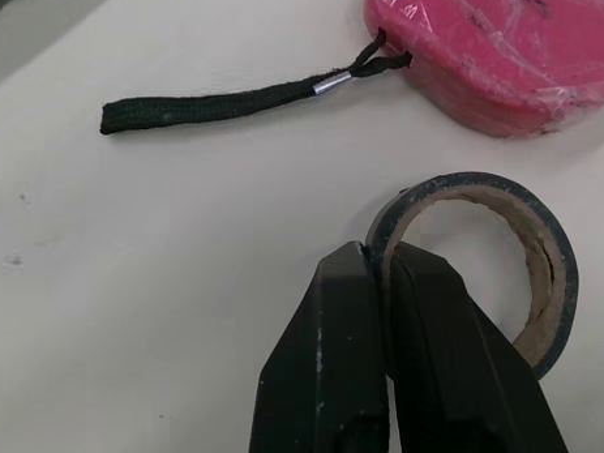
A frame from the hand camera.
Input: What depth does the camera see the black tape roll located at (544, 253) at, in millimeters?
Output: 99
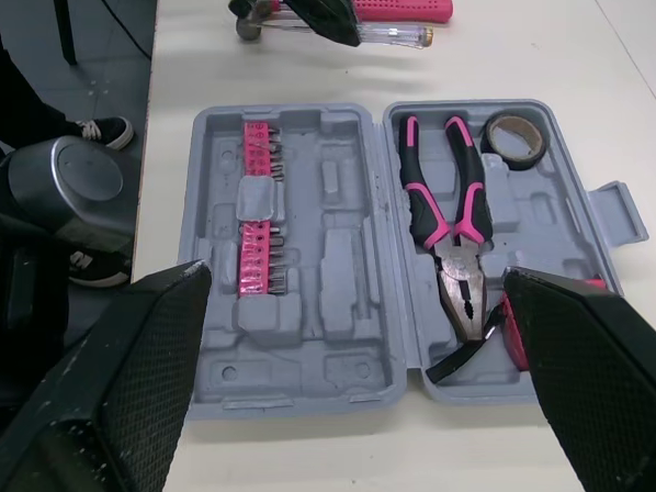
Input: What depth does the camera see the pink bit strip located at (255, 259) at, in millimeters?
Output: 239
